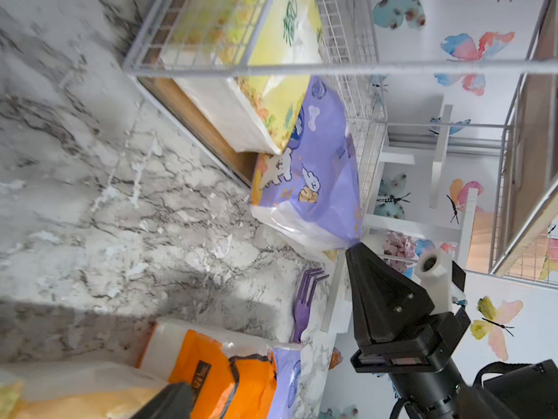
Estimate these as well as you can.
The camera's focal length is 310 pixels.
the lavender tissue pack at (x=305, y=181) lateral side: Left
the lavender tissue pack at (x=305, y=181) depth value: 26.0 cm
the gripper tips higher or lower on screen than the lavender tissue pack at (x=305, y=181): Lower
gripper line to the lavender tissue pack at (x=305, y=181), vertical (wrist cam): Up by 0.2 cm
